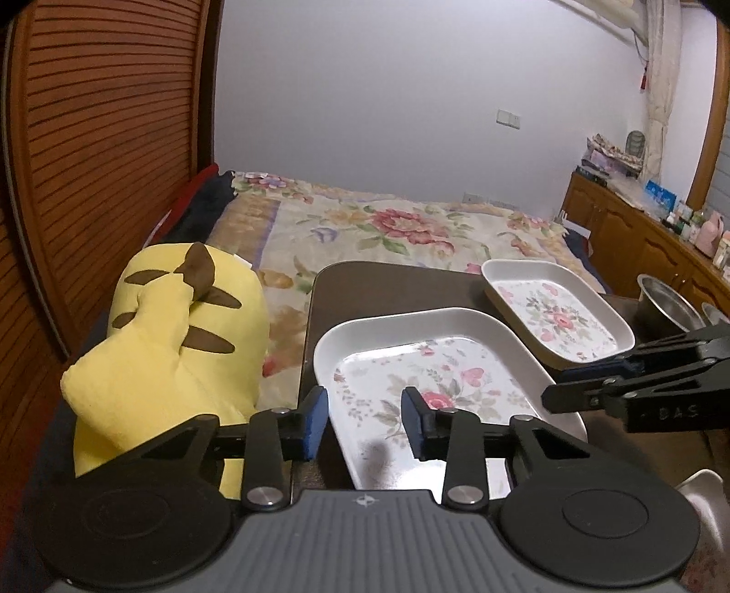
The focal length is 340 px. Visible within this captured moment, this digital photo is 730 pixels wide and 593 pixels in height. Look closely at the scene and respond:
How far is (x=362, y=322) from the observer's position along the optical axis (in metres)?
0.220

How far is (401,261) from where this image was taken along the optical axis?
0.885 m

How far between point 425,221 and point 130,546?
1.189 meters

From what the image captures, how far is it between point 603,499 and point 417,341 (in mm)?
193

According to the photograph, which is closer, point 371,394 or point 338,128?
point 371,394

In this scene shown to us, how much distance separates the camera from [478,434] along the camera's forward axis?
0.273 feet

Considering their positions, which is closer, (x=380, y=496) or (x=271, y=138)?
(x=380, y=496)

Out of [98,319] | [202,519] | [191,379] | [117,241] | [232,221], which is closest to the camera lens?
[202,519]

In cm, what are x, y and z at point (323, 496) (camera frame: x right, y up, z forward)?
(-0.8, -3.9, 5.8)

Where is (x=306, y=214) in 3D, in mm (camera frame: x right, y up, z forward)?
(-181, 258, 1040)

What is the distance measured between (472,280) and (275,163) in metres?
1.872

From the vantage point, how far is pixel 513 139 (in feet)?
6.040

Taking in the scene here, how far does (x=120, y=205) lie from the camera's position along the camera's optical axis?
579 mm

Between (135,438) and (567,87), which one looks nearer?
(135,438)

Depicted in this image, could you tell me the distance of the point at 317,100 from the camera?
5.562ft

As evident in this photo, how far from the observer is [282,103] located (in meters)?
1.690

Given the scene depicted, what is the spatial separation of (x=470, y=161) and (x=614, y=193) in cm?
93.1

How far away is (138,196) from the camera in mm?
650

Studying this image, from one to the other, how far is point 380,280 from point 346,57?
5.966 ft

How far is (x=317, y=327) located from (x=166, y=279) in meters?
0.197

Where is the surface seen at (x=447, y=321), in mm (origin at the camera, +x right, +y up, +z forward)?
(60, -18, 245)

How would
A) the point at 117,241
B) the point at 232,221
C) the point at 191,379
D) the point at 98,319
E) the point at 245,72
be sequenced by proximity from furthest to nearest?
the point at 245,72 > the point at 232,221 > the point at 117,241 > the point at 98,319 > the point at 191,379

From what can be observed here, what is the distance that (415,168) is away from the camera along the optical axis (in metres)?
1.968
